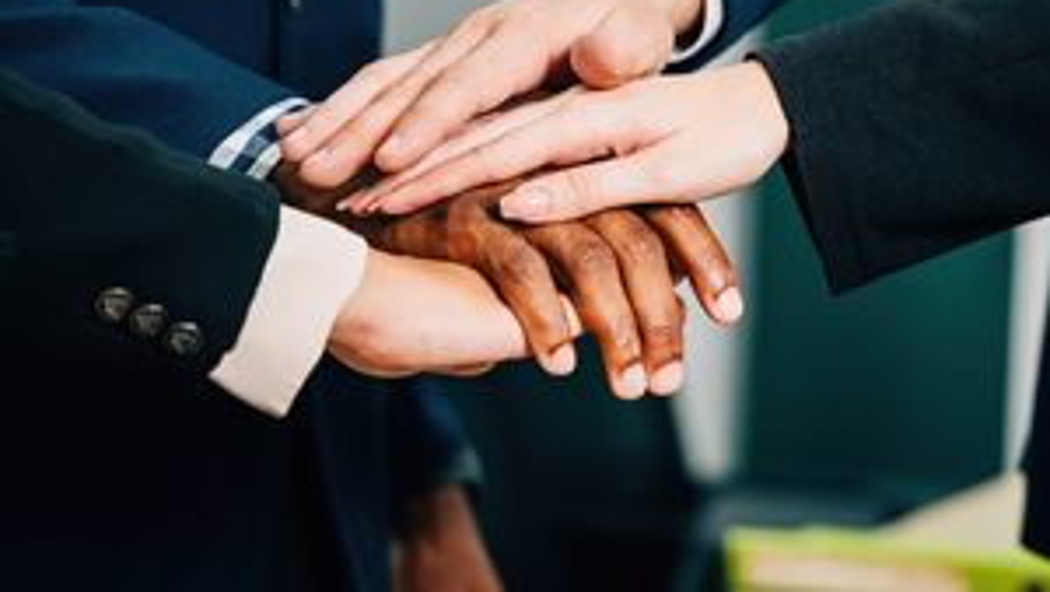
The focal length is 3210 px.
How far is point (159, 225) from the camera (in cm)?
125.8
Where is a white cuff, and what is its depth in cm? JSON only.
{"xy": [292, 313], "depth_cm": 129.1}
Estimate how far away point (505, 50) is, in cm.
143.4
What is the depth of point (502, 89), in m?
1.427
